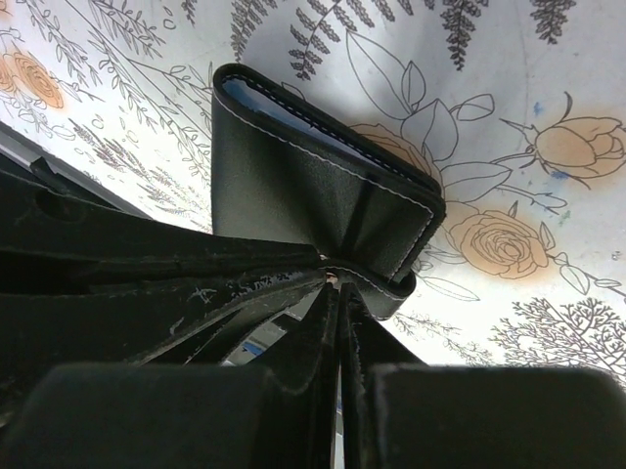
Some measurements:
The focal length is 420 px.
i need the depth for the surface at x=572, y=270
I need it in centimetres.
Around 11.3 cm

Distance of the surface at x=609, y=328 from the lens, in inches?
Around 4.7 in

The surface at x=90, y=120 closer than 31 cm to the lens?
Yes

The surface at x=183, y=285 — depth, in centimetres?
Around 10.0 cm

